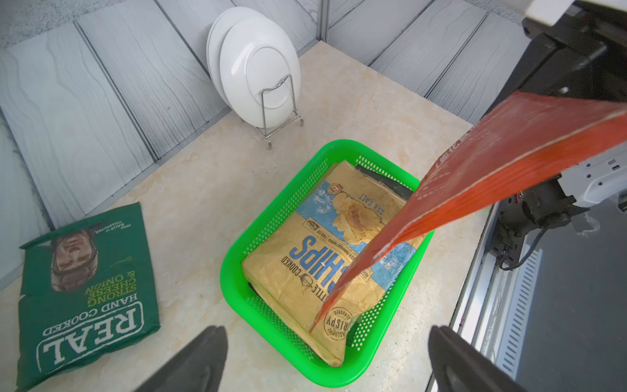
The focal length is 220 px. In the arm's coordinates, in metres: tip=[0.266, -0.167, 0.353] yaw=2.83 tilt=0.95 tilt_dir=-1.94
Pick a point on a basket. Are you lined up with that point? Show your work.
Basket: pixel (238, 257)
Where the gripper would land if it went straight down: (307, 327)
Gap right in the image ≈ -0.114 m
Gap up in the image ≈ 0.094 m
Image right, in the arm's axes = (cos(yaw), sin(yaw)) = (cos(2.83), sin(2.83)) = (-0.952, 0.307)
Image up, in the arm's axes = (-sin(yaw), cos(yaw)) = (-0.307, -0.952)
Move = gap right × image right + gap up × image up = -0.114 × (-0.952, 0.307) + 0.094 × (-0.307, -0.952) = (0.080, -0.124) m
Target = tip + move = (0.266, -0.167) + (0.080, -0.124) = (0.346, -0.291) m
Length of the move = √(0.080² + (-0.124)²) = 0.148 m
Lined up (within 0.02 m)? 0.148 ≥ 0.02, so no
